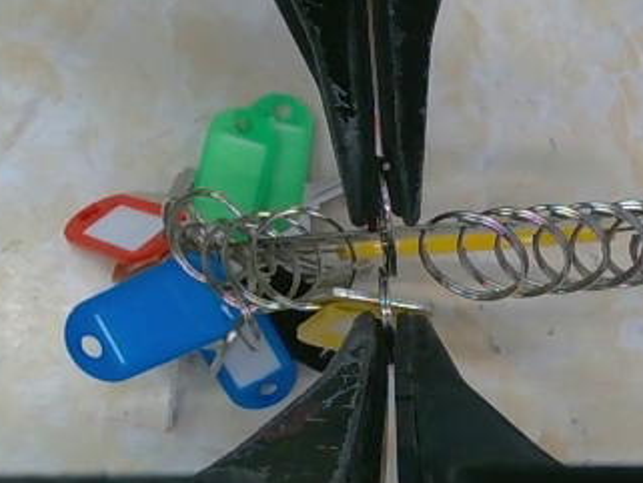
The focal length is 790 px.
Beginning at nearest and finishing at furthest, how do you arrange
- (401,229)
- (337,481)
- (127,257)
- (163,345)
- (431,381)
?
(337,481), (431,381), (401,229), (163,345), (127,257)

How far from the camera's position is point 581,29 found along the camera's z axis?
299 millimetres

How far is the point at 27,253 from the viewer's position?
0.805 ft

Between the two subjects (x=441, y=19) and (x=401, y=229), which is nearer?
(x=401, y=229)

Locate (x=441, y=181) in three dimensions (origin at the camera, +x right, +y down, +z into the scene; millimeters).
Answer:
(43, -21, 276)

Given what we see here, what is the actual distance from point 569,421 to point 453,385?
186 mm

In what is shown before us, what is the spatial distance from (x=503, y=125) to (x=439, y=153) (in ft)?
0.093

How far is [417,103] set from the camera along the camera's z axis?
133 millimetres

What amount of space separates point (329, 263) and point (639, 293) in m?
0.171

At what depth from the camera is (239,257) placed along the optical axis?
17.0 cm

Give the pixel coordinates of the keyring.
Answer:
(579,249)

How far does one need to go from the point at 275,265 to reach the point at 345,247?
16 mm

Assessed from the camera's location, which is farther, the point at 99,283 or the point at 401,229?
the point at 99,283

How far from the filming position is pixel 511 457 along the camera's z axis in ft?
0.262

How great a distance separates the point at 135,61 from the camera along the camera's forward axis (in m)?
0.262

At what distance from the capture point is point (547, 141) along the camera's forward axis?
28.7 centimetres

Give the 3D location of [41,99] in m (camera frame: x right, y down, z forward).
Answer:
(-0.086, -0.044, 0.254)

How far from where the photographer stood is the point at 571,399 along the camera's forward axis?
27.2 cm
